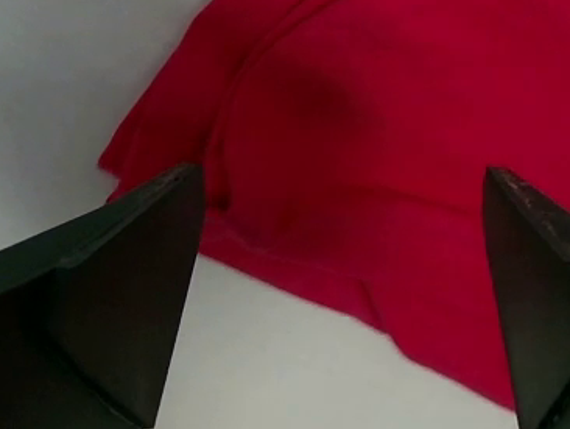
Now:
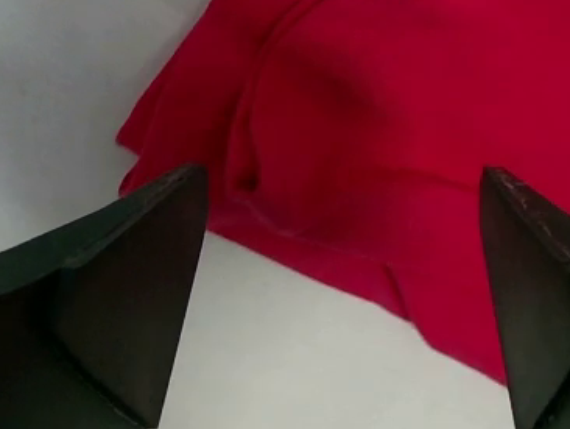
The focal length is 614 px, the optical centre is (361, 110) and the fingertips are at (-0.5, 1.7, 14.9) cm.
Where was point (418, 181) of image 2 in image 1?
[388, 199]
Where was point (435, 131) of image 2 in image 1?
[403, 152]
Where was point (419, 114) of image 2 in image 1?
[387, 137]
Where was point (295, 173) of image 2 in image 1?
[268, 193]
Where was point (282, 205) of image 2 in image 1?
[257, 223]
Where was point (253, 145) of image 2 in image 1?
[226, 168]
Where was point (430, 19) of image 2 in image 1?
[394, 48]
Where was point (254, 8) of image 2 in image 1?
[227, 40]
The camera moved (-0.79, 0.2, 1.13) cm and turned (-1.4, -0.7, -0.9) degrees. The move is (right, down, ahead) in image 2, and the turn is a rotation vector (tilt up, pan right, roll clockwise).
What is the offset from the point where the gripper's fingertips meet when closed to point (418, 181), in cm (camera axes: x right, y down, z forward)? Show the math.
Match in image 1: (388, 199)
Lens distortion: small
Without the rotation = (388, 199) rotated by (1.4, 0.7, 0.9) degrees = (394, 184)
Parallax in x = 394 − 418 = -24 px
Pixels from centre = 394 − 361 = 33 px
Depth = (focal length × move right − pixels from centre × move ahead) / parallax = (614 × (-0.79) − 33 × 1.13) / (-24) = (-485.06 − 37.29) / (-24) = -522.35 / (-24) = 21.8 cm
Right of the camera = (x − centre x) × depth / focal length = (418 − 361) × 21.8 / 614 = 2.0 cm
Down from the camera = (y − centre y) × depth / focal length = (181 − 110) × 21.8 / 614 = 2.5 cm
Offset = (right, down, depth) − fingertips = (2.0, 2.5, 21.8) − (-0.5, 1.7, 14.9) = (2.5, 0.8, 6.9) cm
Would the fingertips close on that exact spot? no
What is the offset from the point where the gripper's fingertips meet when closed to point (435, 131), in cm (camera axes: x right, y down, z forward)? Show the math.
Match in image 1: (403, 152)
Lens distortion: small
Without the rotation = (403, 152) rotated by (1.4, 0.7, 0.9) degrees = (410, 138)
Parallax in x = 410 − 435 = -25 px
Pixels from centre = 410 − 361 = 49 px
Depth = (focal length × move right − pixels from centre × move ahead) / parallax = (614 × (-0.79) − 49 × 1.13) / (-25) = (-485.06 − 55.37) / (-25) = -540.43 / (-25) = 21.6 cm
Right of the camera = (x − centre x) × depth / focal length = (435 − 361) × 21.6 / 614 = 2.6 cm
Down from the camera = (y − centre y) × depth / focal length = (131 − 110) × 21.6 / 614 = 0.7 cm
Offset = (right, down, depth) − fingertips = (2.6, 0.7, 21.6) − (-0.5, 1.7, 14.9) = (3.1, -1.0, 6.7) cm
Would the fingertips close on that exact spot? no
